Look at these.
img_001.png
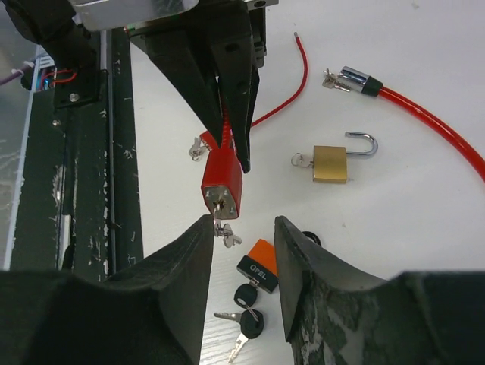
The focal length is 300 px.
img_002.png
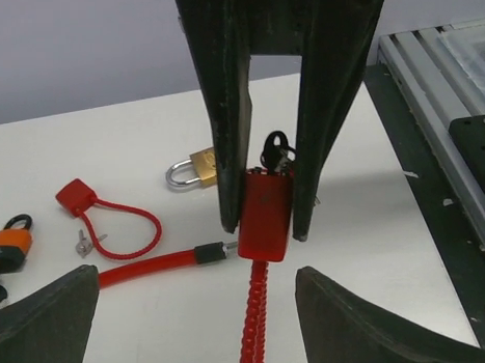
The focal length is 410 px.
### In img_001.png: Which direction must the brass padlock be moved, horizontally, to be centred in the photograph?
left

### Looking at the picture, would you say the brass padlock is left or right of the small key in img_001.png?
right

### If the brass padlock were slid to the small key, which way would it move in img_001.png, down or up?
down

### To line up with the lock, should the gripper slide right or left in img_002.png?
left

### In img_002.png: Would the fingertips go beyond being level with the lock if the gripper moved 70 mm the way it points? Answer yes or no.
no

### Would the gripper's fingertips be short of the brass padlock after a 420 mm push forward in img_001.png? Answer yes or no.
no

